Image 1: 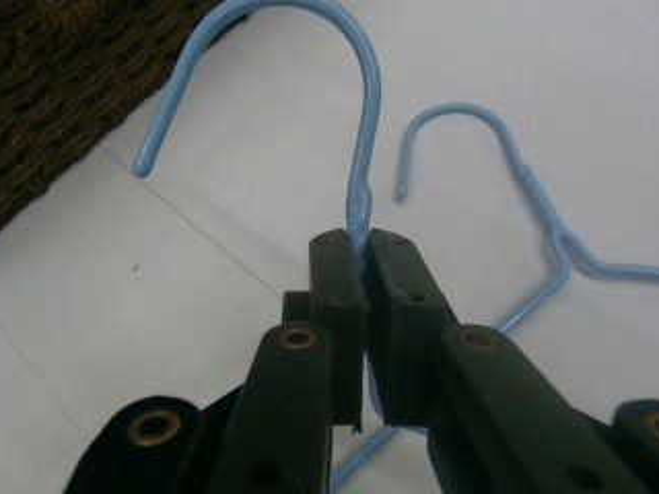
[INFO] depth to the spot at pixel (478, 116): 217 mm
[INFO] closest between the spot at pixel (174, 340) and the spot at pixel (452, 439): the spot at pixel (452, 439)
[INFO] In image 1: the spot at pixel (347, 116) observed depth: 226 mm
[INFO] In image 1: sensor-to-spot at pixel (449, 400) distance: 69 mm
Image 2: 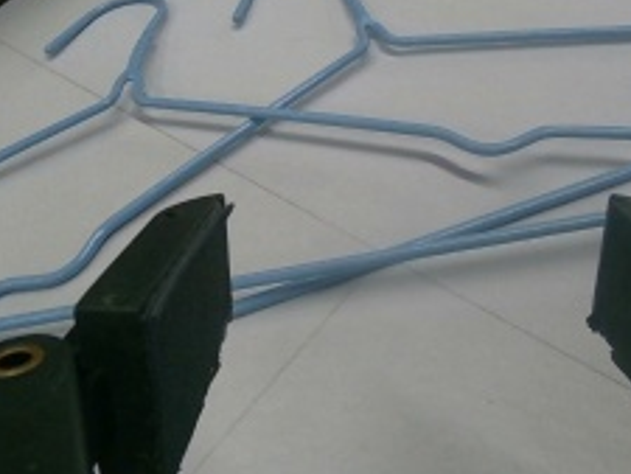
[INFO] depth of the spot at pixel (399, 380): 168 mm
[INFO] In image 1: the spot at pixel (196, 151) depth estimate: 226 mm
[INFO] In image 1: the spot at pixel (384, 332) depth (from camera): 80 mm
